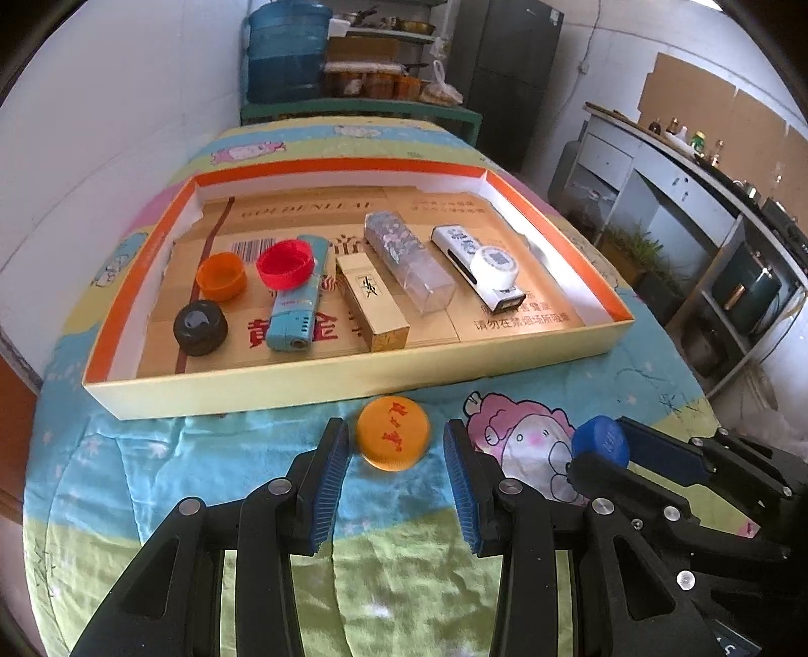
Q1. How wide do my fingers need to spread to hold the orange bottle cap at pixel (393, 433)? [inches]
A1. 1.2

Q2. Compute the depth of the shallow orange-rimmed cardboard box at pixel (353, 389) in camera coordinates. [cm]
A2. 12.8

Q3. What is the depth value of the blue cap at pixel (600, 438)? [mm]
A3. 106

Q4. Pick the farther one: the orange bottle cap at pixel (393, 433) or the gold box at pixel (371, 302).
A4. gold box

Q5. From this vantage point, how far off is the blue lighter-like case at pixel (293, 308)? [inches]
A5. 5.8

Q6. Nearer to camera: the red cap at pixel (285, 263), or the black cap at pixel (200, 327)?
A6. black cap

